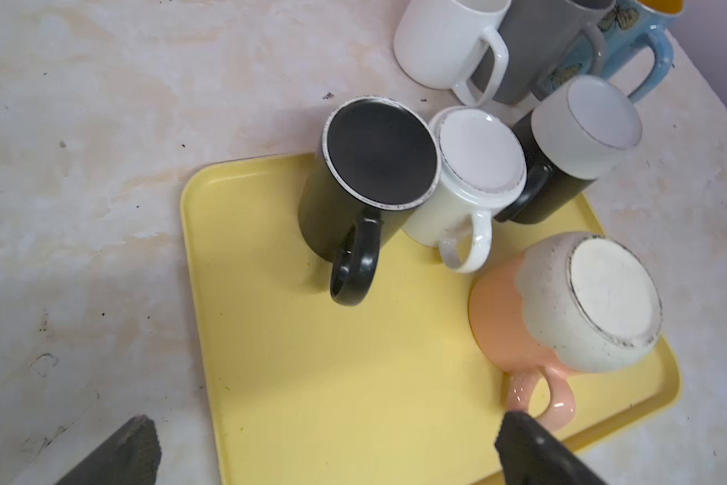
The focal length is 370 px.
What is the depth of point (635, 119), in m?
0.287
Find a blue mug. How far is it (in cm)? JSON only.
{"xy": [633, 28], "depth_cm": 35.2}
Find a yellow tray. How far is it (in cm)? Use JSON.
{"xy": [357, 406], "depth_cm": 26.3}
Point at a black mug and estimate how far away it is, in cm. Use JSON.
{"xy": [376, 168], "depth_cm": 23.0}
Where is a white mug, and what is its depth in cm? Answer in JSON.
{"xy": [442, 16], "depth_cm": 33.9}
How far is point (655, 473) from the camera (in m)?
0.293
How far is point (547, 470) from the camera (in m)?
0.074
